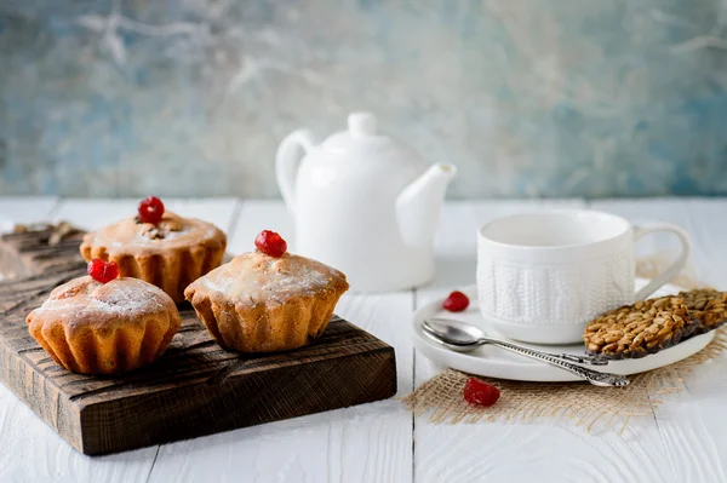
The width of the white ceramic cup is seven centimetres.
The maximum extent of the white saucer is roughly fifteen centimetres.
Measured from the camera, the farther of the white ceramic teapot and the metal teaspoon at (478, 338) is the white ceramic teapot.
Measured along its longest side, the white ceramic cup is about twelve centimetres.
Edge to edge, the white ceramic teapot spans fourteen centimetres.
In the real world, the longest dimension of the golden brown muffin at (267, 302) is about eight centimetres.
